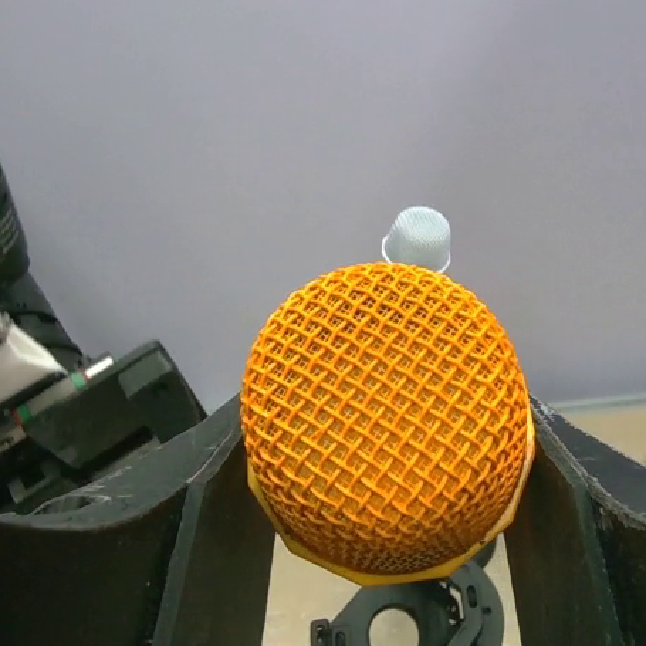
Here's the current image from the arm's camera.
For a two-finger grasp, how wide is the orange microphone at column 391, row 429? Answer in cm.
about 4.9 cm
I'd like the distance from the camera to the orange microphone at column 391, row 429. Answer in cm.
about 9.9 cm
